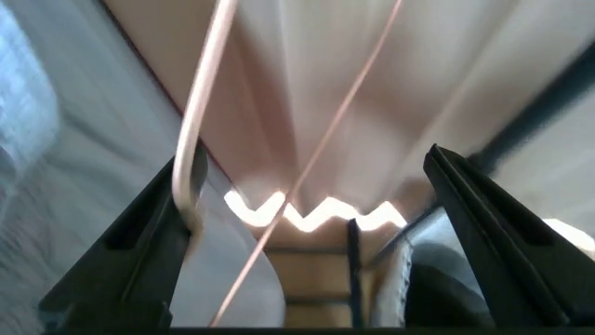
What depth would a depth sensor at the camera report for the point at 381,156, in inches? 24.2 inches
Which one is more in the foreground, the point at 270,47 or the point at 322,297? The point at 270,47
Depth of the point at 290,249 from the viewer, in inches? 38.8 inches
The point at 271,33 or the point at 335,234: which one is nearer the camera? The point at 271,33
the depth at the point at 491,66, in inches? 15.4 inches
